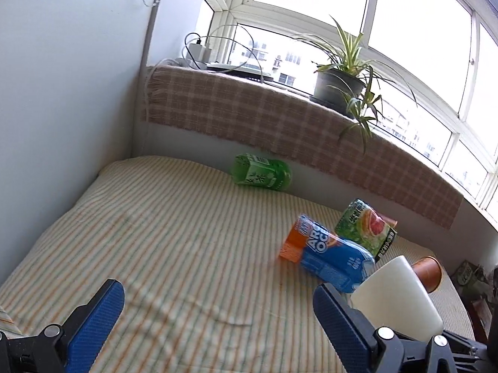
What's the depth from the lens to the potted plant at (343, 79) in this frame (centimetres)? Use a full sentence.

The estimated depth of the potted plant at (343, 79) from the camera is 43.5 centimetres.

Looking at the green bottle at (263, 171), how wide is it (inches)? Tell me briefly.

The green bottle at (263, 171) is roughly 2.3 inches across.

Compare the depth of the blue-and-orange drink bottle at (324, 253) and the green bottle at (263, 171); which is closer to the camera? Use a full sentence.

When the blue-and-orange drink bottle at (324, 253) and the green bottle at (263, 171) are compared by distance to the camera, the closer is the blue-and-orange drink bottle.

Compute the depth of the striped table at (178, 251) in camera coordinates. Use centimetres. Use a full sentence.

The range from the camera to the striped table at (178, 251) is 27.0 centimetres.

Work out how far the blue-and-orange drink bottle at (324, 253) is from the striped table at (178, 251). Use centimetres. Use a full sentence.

The striped table at (178, 251) lies at a distance from the blue-and-orange drink bottle at (324, 253) of about 17.5 centimetres.

